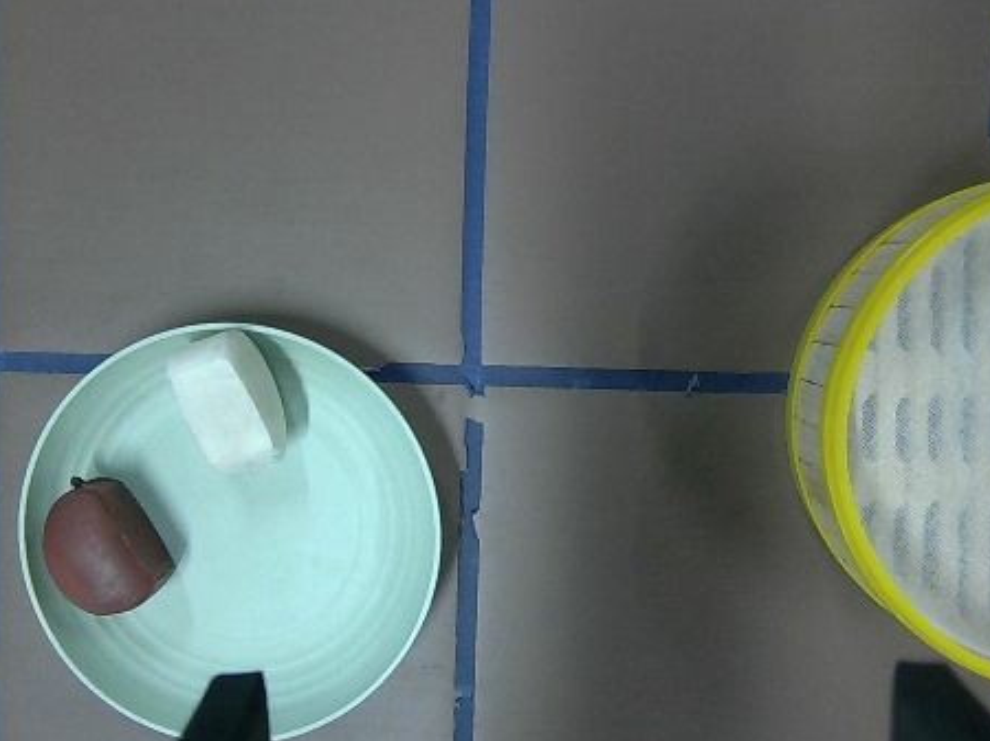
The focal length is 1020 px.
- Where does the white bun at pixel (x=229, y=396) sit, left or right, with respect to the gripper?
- Left.
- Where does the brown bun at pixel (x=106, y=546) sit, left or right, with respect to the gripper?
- Left.
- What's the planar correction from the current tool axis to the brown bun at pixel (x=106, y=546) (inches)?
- 7.5 inches left and 2.9 inches down.
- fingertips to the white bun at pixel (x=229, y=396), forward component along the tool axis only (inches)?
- Roughly 12.2 inches.
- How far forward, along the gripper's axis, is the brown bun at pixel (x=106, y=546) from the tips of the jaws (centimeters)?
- Roughly 30.4 centimeters.
